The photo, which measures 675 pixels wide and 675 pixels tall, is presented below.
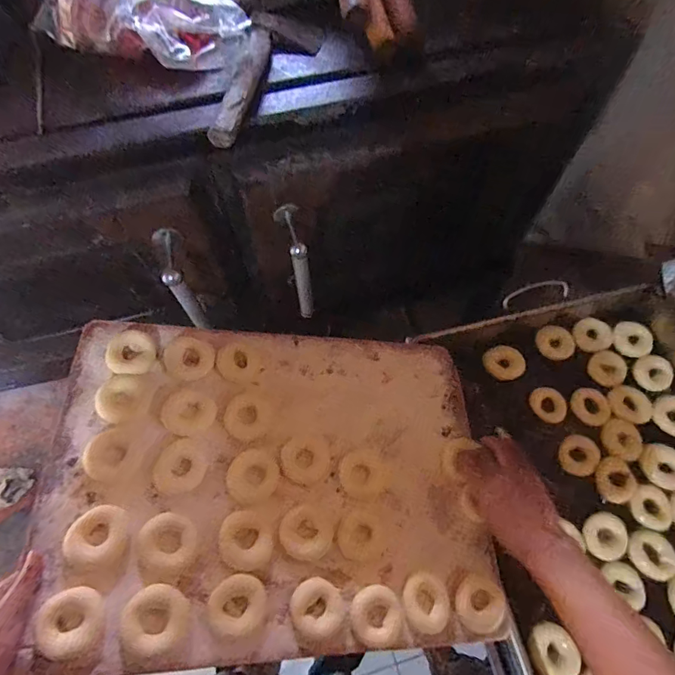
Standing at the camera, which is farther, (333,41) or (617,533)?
(617,533)

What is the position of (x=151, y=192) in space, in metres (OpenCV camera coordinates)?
(-0.254, -0.197, 0.605)

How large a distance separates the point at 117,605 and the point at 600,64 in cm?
95.6

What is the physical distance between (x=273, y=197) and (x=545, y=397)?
57.3 centimetres

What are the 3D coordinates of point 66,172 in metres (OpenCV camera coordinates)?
(-0.340, -0.208, 0.556)

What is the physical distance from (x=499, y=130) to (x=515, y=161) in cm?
7.4

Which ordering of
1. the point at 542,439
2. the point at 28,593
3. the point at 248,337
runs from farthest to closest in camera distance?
the point at 542,439
the point at 248,337
the point at 28,593

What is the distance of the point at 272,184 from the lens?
0.64m

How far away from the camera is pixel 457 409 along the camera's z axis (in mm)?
709

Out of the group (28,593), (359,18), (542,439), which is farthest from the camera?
(542,439)

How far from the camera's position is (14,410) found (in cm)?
93.0

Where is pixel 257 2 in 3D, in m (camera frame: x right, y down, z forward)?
(-0.112, -0.471, 0.623)

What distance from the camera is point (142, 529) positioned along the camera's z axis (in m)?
0.52

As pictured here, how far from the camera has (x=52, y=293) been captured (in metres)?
0.73

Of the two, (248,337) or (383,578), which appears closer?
(383,578)

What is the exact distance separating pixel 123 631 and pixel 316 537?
22.8 centimetres

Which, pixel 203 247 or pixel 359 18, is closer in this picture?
pixel 359 18

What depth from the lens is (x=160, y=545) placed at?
0.51m

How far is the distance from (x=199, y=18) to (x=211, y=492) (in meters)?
0.57

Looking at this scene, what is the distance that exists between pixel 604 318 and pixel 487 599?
56.0 cm

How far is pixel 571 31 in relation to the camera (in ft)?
2.05

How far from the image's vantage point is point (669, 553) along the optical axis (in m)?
0.68

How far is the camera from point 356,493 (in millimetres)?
602
